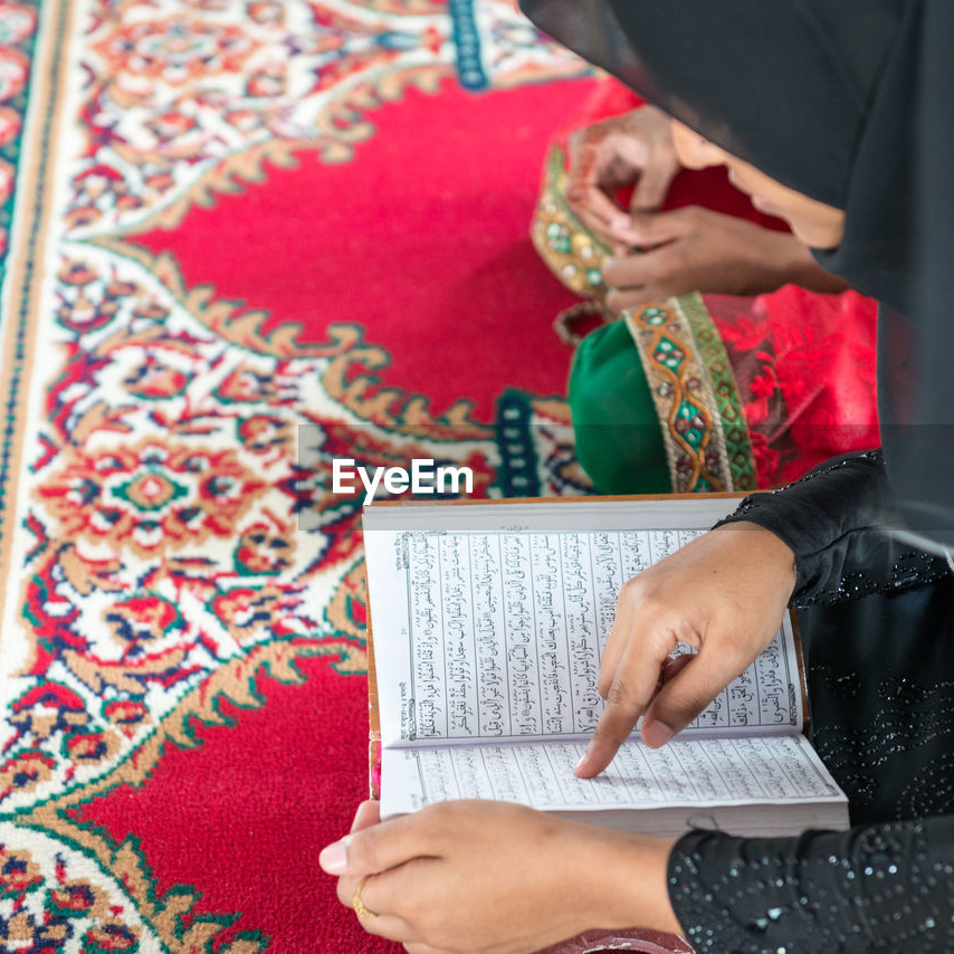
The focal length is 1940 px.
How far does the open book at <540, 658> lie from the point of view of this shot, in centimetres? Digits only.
102.7
